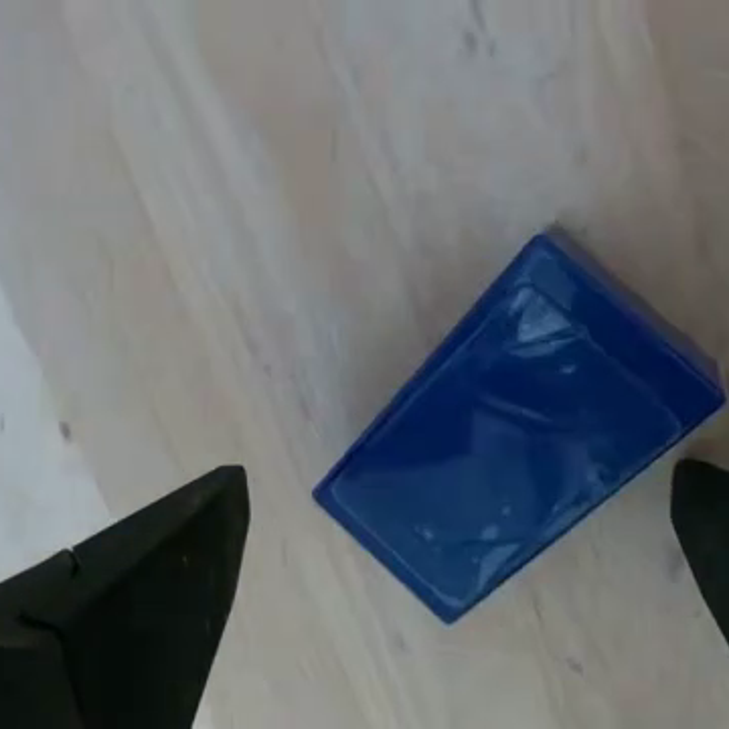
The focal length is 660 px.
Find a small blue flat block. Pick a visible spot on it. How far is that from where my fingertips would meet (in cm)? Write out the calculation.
Where the fingertips would meet: pixel (459, 486), depth ~ 11.0 cm
Small blue flat block: pixel (519, 424), depth ~ 8.9 cm
Ahead = object depth - fingertip depth = 8.9 - 11.0 = -2.1 cm
Right of the fingertips ~ 0.6 cm
Down from the fingertips ~ -1.2 cm
Total distance = sqrt(ahead**2 + right**2 + down**2) = sqrt((-2.1)**2 + 0.6**2 + (-1.2)**2) = 2.5 cm
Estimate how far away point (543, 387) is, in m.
0.086
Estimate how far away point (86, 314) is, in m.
0.125
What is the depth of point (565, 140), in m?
0.085
